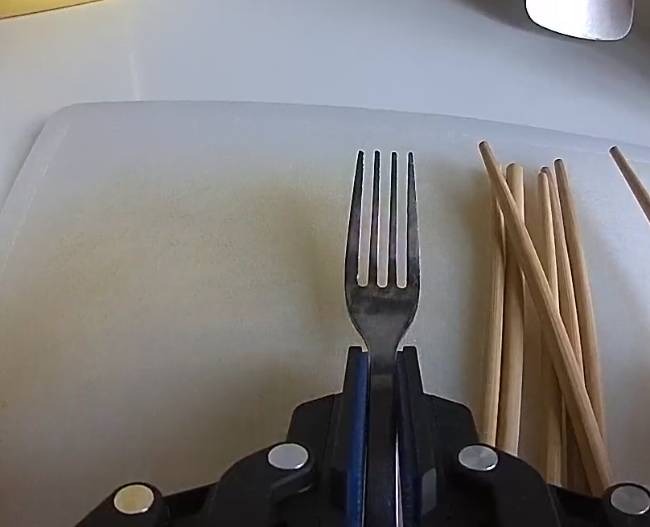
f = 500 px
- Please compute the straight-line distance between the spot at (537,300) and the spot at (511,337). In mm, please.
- 15 millimeters
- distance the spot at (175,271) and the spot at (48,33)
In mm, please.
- 219 millimeters
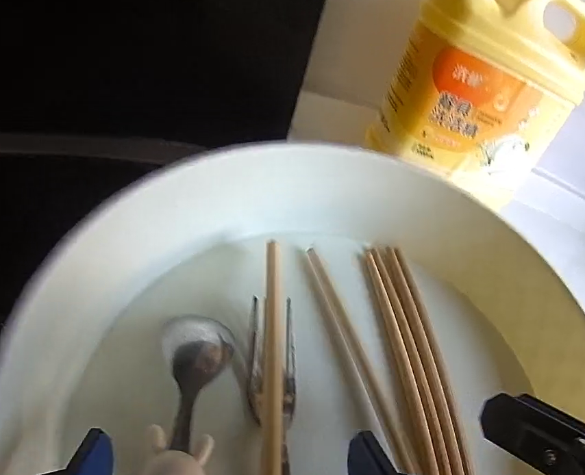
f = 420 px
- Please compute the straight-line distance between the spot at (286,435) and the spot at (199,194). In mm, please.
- 113 millimeters
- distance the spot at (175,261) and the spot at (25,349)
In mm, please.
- 97 millimeters
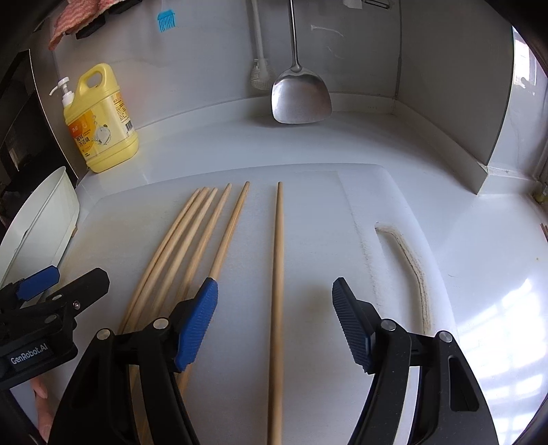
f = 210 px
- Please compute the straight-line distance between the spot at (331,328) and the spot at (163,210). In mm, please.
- 181 millimeters
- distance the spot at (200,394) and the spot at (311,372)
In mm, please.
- 64 millimeters
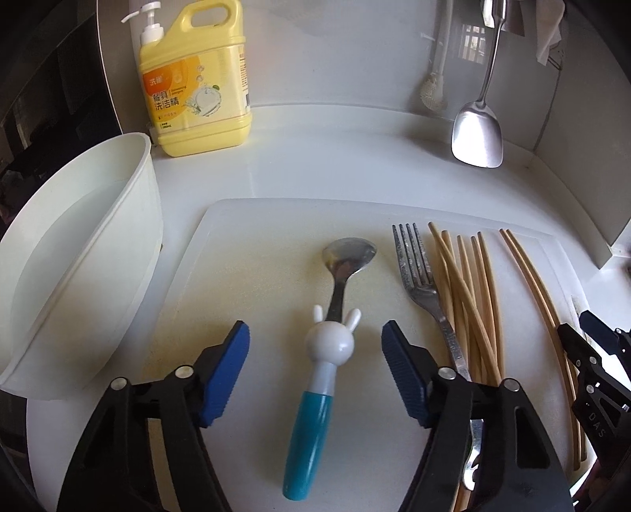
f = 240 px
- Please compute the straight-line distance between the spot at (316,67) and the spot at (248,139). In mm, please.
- 144 millimeters
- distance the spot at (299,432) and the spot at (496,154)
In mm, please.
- 391 millimeters
